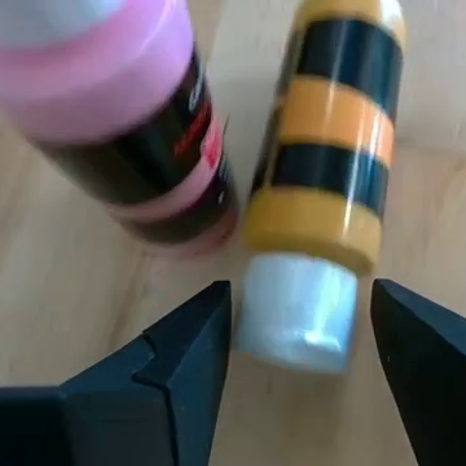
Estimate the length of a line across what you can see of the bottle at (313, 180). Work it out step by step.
Physical size ≈ 2.9 cm
Edge pixels: (257, 173), (384, 189)
Size in the image = sqrt((384 - 257)^2 + (189 - 173)^2) = 128 px
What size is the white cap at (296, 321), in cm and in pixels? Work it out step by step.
Physical size ≈ 2.4 cm
Edge pixels: (290, 368), (306, 255)
Size in the image = sqrt((306 - 290)^2 + (368 - 255)^2) = 114 px
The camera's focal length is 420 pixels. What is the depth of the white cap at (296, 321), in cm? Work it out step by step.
Depth = focal length * physical size / size in the image = 420 * 2.4 / 114 = 8.8 cm
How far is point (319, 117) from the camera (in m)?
0.093
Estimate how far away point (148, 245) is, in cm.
11.6
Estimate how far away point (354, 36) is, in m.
0.099
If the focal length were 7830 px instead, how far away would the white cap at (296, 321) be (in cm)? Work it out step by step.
Depth = focal length * physical size / size in the image = 7830 * 2.4 / 114 = 164.8 cm
